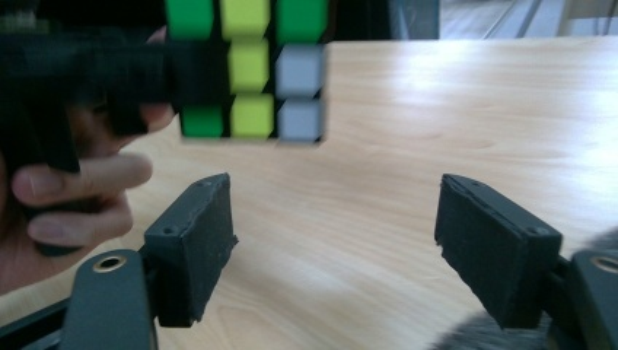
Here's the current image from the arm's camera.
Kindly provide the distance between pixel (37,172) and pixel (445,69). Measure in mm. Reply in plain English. The distance of pixel (37,172) from pixel (445,69) is about 405 millimeters.
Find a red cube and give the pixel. I can't see the red cube here.
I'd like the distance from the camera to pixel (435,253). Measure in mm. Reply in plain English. Pixel (435,253) has a depth from the camera of 195 millimeters.
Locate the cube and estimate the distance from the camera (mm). (251,72), 116 millimeters
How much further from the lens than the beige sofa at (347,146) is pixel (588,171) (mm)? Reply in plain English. I don't see any beige sofa in this image.
